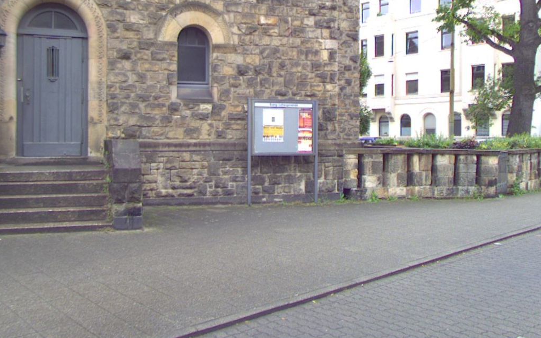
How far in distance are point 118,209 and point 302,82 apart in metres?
4.91

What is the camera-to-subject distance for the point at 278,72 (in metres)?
10.6

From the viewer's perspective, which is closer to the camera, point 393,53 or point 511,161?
point 511,161

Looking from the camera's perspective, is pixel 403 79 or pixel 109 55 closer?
pixel 109 55

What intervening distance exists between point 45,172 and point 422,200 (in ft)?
24.7

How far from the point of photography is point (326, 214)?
9.15 m

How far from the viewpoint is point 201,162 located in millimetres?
9991

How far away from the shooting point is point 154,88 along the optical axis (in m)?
9.72

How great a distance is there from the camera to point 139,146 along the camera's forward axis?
7799mm

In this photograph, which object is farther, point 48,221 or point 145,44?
point 145,44

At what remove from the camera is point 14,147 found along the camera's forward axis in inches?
354

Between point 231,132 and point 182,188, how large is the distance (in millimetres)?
1426

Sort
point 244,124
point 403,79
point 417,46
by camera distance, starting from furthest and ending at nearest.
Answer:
1. point 417,46
2. point 403,79
3. point 244,124

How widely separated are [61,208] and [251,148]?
12.6ft

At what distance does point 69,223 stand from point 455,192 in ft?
27.6

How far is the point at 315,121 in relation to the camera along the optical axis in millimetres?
10502

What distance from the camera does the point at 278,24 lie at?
1050cm

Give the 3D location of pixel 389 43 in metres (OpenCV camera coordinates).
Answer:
(10.96, -11.16, 48.96)

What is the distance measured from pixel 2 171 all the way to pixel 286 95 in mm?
5439

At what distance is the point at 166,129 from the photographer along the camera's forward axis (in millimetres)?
9814

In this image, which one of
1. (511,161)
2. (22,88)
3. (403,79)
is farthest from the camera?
(403,79)

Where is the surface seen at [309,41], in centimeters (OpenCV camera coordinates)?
(78, -253, 1075)

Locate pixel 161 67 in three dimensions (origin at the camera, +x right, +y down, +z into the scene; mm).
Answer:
(-2064, -1846, 9737)
